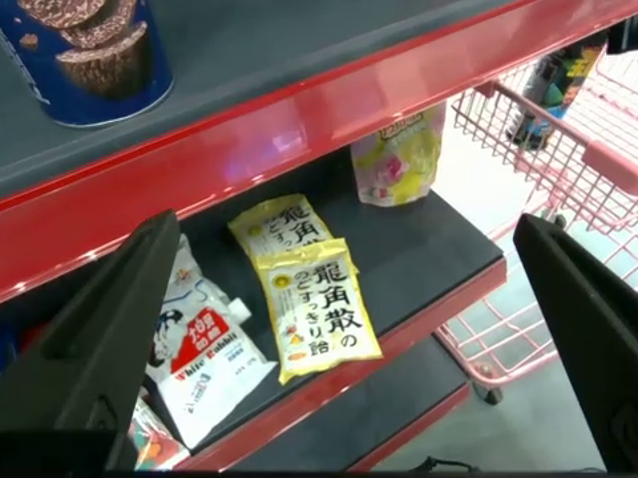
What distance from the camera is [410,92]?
256 millimetres

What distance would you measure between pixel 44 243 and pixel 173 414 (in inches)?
14.87

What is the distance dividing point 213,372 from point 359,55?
1.373 feet

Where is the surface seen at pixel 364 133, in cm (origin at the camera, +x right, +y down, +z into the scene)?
(2.6, -6.0, 25.0)

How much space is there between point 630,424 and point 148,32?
0.713 feet

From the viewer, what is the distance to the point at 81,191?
19.3 centimetres

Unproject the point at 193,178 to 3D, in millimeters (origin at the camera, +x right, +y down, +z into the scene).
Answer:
(-62, -29, 214)

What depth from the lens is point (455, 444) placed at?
3.168ft

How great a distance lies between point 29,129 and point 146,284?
0.155 meters

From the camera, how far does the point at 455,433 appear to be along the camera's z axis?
0.978 meters

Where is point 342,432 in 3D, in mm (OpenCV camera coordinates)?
(47, 394, 877)

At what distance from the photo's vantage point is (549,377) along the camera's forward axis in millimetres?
1055

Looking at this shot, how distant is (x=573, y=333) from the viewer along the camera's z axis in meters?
0.099

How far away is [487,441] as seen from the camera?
0.971 meters

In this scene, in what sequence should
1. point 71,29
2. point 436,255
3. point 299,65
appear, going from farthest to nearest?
point 436,255 → point 299,65 → point 71,29

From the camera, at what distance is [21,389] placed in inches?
2.75

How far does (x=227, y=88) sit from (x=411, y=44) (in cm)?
10.9

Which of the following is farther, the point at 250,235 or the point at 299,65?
the point at 250,235

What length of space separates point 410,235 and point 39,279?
1.827 ft

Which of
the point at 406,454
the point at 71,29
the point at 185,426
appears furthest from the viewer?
the point at 406,454

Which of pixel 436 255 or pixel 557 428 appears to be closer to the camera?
pixel 436 255

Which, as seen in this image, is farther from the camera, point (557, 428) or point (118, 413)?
point (557, 428)

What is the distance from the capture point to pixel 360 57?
0.778 feet
